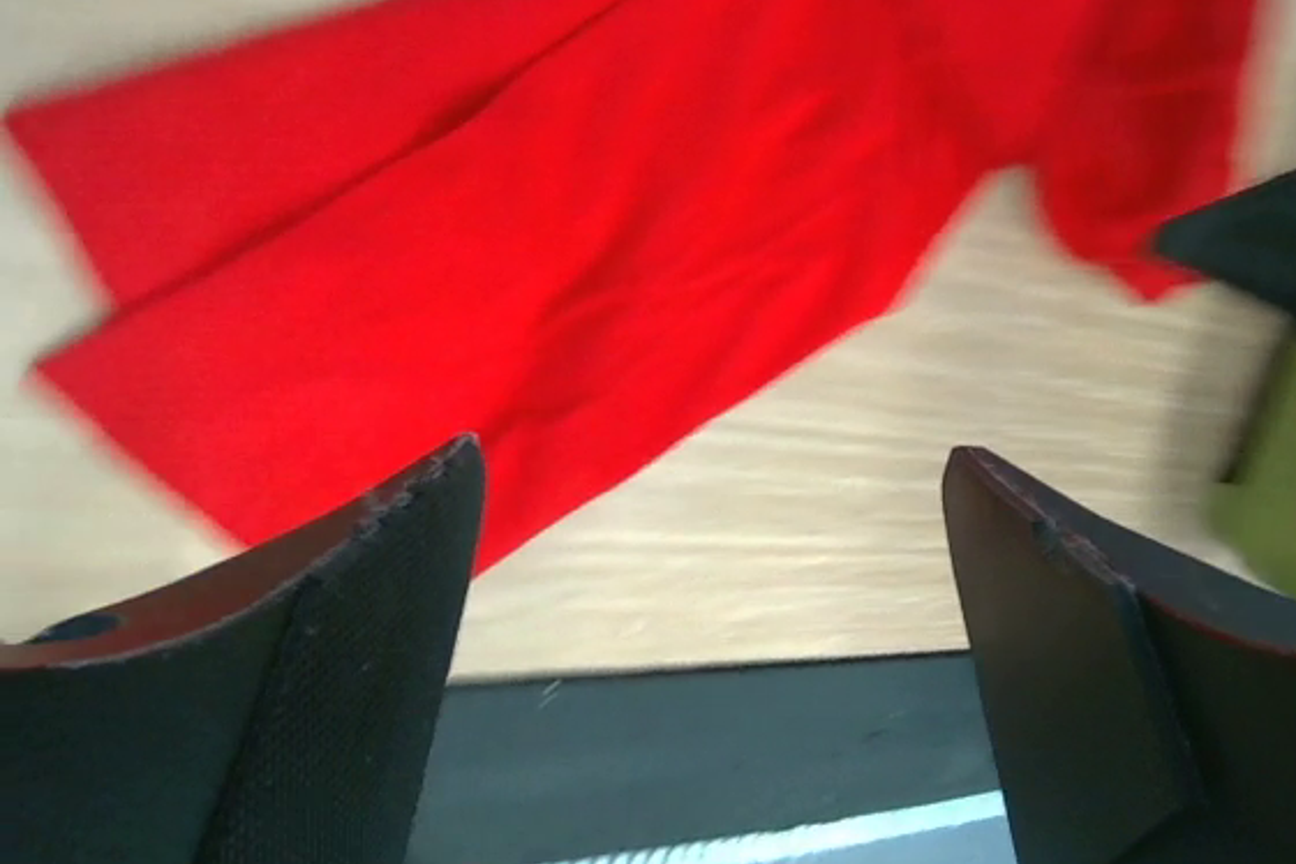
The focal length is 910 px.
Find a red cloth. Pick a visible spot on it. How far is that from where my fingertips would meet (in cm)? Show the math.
Where the fingertips would meet: pixel (720, 460), depth ≈ 14.9 cm
Red cloth: pixel (541, 204), depth ≈ 33.4 cm
Forward = object depth − fingertip depth = 33.4 − 14.9 = 18.5 cm
Right of the fingertips ≈ -7.0 cm
Down from the fingertips ≈ -7.2 cm
Straight-line distance = √(forward² + right² + down²) = √(18.5² + (-7.0)² + (-7.2)²) = 21.0 cm
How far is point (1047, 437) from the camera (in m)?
0.51
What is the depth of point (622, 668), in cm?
42.6
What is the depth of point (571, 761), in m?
0.42
